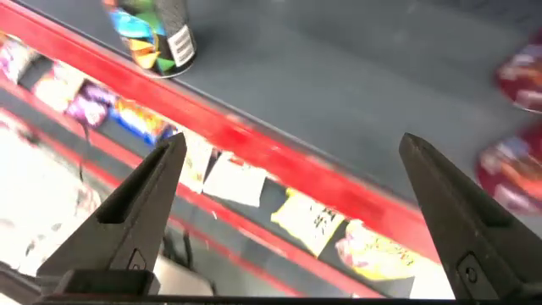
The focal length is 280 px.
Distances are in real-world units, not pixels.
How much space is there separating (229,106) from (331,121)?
3.96 inches

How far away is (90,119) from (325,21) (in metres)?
0.67

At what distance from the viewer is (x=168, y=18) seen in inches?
9.00

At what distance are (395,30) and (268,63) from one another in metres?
0.17

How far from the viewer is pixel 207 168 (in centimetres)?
68.6

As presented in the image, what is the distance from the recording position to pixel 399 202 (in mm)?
238

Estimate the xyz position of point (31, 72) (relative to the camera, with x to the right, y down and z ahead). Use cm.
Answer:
(-69.8, -23.2, 81.6)

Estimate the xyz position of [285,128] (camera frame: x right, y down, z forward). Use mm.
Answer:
(15, -22, 263)

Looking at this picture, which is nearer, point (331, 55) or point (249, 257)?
point (331, 55)

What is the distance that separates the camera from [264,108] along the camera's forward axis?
27.3cm

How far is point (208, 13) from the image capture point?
340 millimetres

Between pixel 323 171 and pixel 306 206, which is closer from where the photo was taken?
pixel 323 171

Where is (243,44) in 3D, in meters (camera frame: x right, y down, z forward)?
(-0.030, -0.121, 0.314)

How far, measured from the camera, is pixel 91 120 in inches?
28.69

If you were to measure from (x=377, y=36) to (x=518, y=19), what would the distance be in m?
0.18

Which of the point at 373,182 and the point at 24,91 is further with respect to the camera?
the point at 24,91

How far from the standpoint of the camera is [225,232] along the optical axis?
91.4cm

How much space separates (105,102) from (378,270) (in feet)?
2.57

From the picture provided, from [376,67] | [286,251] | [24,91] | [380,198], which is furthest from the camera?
[24,91]

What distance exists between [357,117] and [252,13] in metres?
0.19

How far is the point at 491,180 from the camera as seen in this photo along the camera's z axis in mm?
236

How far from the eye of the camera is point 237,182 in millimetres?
665

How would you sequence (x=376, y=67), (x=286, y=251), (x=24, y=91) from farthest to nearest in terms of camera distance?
(x=24, y=91) → (x=286, y=251) → (x=376, y=67)
